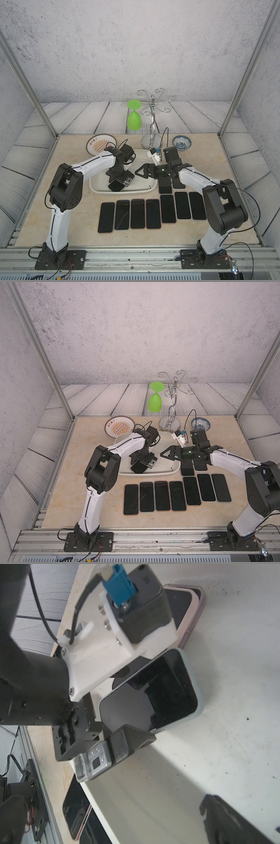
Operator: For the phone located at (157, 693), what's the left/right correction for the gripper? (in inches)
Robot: right by 2
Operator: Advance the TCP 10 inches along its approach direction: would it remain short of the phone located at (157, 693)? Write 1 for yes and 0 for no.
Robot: 0
